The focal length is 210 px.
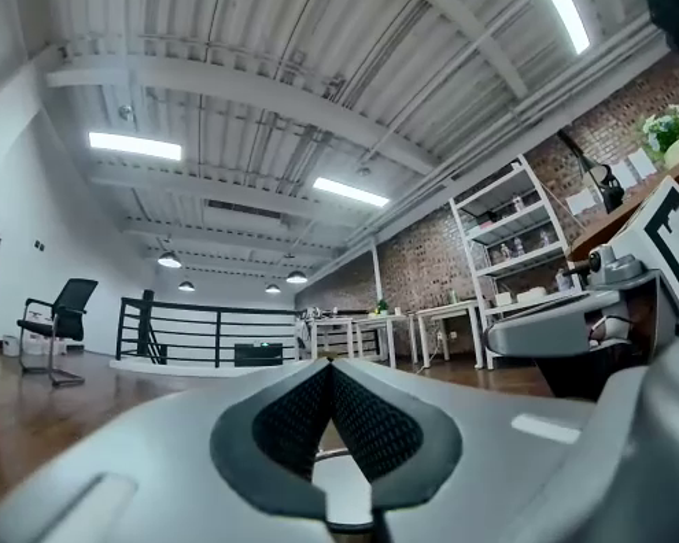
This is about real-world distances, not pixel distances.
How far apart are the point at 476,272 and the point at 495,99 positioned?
231.6cm

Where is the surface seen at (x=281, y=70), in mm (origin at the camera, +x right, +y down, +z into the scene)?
(-586, -2104, 1559)

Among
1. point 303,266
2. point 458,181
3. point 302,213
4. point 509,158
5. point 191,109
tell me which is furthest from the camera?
point 303,266

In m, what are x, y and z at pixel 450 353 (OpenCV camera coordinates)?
(1.700, 1.262, 2.878)

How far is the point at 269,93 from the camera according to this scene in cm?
160.6

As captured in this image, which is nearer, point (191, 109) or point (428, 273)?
point (191, 109)

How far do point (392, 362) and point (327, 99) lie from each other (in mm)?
3524

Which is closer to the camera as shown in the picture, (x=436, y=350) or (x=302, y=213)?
(x=436, y=350)

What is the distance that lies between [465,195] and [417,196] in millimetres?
814

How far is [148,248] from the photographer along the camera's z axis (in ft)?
15.593

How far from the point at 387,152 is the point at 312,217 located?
6.181ft

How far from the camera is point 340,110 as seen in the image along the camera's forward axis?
2.007m

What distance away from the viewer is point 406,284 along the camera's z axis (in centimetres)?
380.6

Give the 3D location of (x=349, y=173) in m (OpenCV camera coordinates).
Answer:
(0.170, -1.635, 3.221)

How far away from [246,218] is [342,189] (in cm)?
212.1

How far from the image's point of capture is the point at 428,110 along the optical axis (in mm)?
2116

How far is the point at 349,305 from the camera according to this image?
5287 mm

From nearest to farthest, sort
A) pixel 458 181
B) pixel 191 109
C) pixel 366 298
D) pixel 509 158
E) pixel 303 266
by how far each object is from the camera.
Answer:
pixel 191 109
pixel 509 158
pixel 458 181
pixel 366 298
pixel 303 266

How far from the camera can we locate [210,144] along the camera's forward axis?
7.567 ft

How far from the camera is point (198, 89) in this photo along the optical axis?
1.308 meters

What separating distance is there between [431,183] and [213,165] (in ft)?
11.541

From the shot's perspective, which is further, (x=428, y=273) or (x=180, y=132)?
(x=428, y=273)

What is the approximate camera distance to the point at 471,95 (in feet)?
6.022
